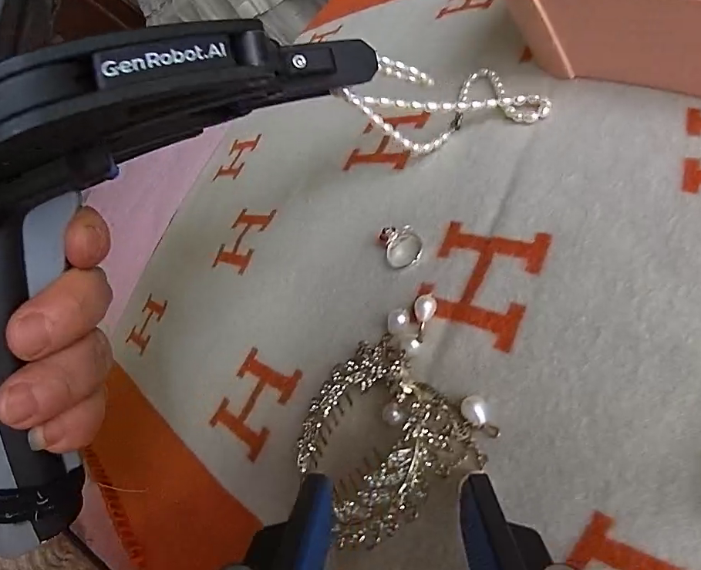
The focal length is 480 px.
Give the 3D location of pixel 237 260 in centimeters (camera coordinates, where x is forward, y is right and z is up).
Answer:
(28.3, -6.9, 1.6)

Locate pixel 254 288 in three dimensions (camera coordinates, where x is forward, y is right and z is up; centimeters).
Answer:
(25.3, -5.2, -0.1)

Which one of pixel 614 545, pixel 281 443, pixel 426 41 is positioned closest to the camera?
pixel 614 545

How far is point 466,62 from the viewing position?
0.789 ft

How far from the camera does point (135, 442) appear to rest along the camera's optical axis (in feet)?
0.880

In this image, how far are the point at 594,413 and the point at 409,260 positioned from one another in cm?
9.7

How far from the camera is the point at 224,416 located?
21.7 centimetres

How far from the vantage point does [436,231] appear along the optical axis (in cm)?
18.6

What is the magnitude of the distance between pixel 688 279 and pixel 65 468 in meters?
0.203

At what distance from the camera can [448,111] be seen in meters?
0.225

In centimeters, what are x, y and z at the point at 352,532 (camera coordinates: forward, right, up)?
(14.1, -0.1, -8.2)

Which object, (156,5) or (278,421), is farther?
(156,5)

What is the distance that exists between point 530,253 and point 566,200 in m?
0.025

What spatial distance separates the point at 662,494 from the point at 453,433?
0.217ft

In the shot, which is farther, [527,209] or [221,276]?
[221,276]

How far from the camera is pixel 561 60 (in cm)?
17.7

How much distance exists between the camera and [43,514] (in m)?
0.118

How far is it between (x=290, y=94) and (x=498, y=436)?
0.136 meters

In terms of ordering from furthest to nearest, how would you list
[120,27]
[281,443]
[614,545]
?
[120,27] > [281,443] > [614,545]

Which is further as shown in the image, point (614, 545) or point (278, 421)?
point (278, 421)

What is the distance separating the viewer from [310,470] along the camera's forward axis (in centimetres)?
16.6

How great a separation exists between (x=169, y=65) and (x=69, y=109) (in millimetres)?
26

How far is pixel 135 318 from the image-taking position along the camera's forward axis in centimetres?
36.0
